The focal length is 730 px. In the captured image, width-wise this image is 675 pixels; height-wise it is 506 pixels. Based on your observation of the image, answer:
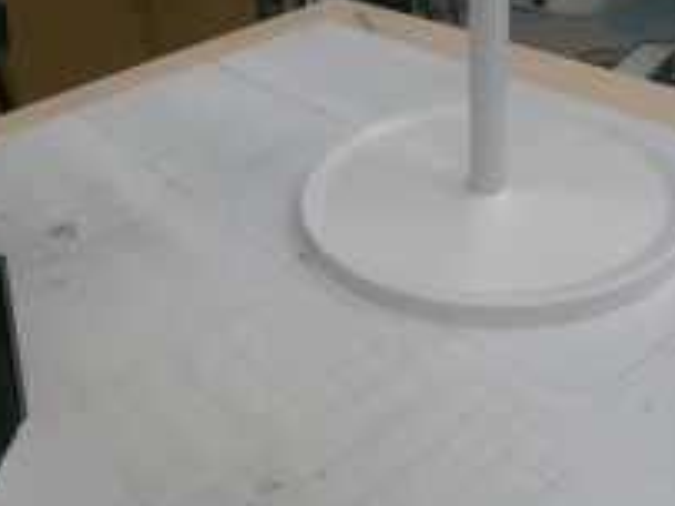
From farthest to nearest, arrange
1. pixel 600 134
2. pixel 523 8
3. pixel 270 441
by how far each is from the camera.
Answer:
1. pixel 523 8
2. pixel 600 134
3. pixel 270 441

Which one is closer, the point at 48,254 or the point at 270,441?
the point at 270,441

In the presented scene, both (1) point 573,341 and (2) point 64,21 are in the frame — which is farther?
(2) point 64,21

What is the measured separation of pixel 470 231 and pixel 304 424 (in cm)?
14.1

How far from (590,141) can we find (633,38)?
6.580 ft

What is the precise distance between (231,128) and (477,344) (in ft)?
0.911

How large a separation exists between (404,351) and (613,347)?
88mm

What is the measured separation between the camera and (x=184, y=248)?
16.00 inches

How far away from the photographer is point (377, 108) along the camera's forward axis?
1.736 feet

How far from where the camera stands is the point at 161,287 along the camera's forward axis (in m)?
0.378

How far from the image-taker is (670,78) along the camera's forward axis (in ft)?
5.549

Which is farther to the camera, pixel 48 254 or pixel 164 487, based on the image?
pixel 48 254

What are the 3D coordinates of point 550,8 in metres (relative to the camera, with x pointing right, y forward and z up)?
(0.712, 2.489, 0.825)

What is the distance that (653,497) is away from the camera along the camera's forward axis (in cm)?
25.6

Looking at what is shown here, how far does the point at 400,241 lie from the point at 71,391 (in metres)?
0.176

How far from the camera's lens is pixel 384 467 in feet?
0.900

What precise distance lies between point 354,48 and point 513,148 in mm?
238

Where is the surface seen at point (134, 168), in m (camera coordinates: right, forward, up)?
(-0.141, 0.492, 0.059)

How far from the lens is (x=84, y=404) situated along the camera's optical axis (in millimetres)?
313

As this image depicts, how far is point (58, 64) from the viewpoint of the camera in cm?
184.3

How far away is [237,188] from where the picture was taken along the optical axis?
456 millimetres

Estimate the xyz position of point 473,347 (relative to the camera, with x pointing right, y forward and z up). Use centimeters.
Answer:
(5.9, 32.3, -4.2)

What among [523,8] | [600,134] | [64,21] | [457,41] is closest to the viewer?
[600,134]
